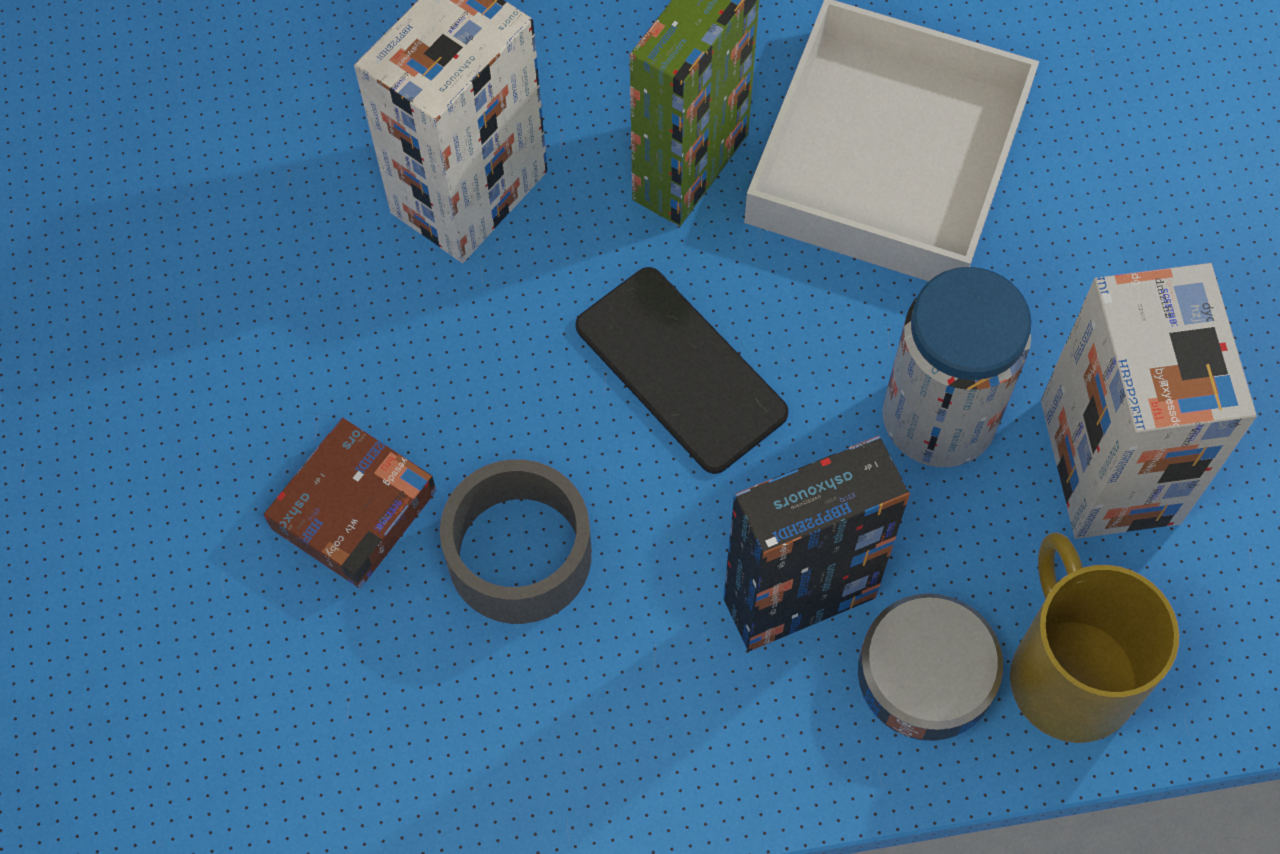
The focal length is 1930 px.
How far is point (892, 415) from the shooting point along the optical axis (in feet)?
4.02

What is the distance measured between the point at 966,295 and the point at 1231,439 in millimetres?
172

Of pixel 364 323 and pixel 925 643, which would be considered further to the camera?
pixel 364 323

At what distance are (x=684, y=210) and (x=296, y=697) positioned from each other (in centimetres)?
41.3

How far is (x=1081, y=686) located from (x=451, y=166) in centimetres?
49.2

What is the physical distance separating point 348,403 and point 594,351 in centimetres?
16.5

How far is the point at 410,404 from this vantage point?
1.27 m

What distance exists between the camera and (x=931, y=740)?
1.17 meters

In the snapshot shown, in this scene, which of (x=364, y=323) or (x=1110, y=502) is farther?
(x=364, y=323)

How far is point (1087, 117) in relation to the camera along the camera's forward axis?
4.440 ft

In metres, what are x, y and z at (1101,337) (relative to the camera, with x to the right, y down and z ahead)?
(0.266, -0.052, 1.112)

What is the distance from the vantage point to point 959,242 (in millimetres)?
1311

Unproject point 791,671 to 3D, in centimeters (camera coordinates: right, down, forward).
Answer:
(9.4, 15.1, 119.4)

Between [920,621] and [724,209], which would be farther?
[724,209]

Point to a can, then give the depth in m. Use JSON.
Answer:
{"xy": [930, 667], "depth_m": 1.158}

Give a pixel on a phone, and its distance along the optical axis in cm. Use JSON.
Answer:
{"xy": [682, 370], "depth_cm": 126.8}

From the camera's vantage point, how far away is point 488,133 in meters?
1.22

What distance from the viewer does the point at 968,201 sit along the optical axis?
4.342 feet

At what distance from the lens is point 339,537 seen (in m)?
1.20
